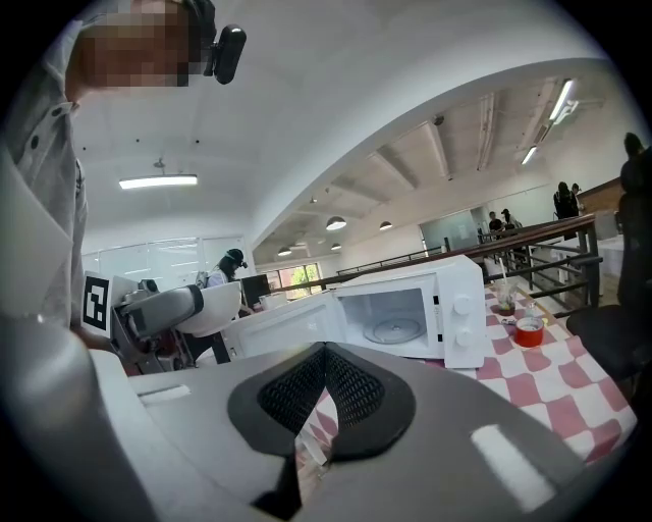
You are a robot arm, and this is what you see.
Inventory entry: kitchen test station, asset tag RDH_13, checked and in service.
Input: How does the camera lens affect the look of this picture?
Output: The wide-angle lens bends straight lines and leaves the corners dark.
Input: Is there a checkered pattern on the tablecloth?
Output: Yes, it is checkered.
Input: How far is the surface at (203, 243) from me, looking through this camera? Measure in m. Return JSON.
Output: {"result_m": 2.99}
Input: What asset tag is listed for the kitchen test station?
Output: The listed asset tag is RDH_13.
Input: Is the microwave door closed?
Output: No, it's open.
